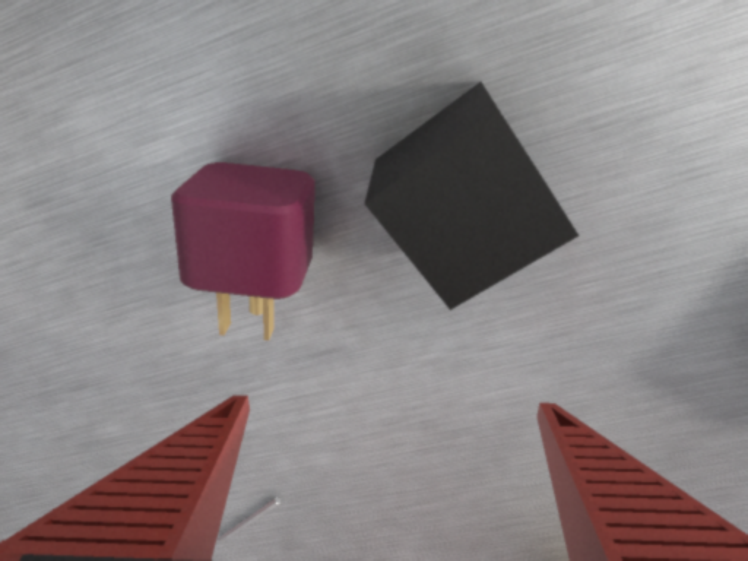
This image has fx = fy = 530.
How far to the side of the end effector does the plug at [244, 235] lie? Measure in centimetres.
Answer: Should be 3.6 centimetres left.
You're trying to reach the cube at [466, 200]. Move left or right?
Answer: My answer: right.
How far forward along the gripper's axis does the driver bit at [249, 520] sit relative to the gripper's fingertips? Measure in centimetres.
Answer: Around 3.0 centimetres to go.
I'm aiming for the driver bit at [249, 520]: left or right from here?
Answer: I'm going with left.
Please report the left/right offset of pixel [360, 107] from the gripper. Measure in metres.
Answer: My estimate is 0.010 metres left.
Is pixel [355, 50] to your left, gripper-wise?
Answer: Yes
